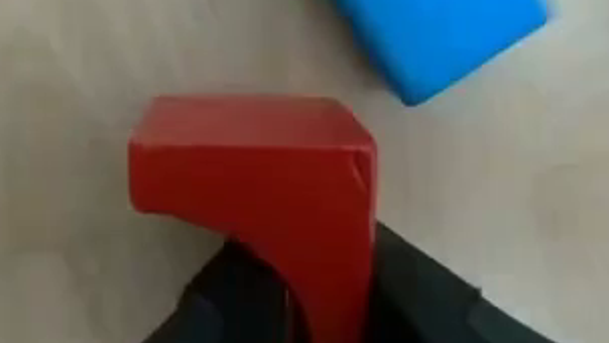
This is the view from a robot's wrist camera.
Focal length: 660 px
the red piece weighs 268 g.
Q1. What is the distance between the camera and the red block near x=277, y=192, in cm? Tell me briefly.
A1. It's about 7.7 cm away.

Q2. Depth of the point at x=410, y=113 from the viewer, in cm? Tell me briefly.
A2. Its depth is about 11.3 cm.

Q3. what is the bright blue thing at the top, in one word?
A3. block

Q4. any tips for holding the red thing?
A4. grip it firmly on its flat, parallel sides so it doesn't twist.

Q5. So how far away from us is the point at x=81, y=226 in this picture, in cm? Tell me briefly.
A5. It's roughly 11.7 cm from the lens.

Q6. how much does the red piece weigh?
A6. 268 g

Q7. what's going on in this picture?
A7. a red block with a curved cutout is at the dark gripper, with part of a blue block nearby on a pale surface.

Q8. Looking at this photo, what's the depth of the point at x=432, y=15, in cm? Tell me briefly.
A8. Somewhere near 9.5 cm.

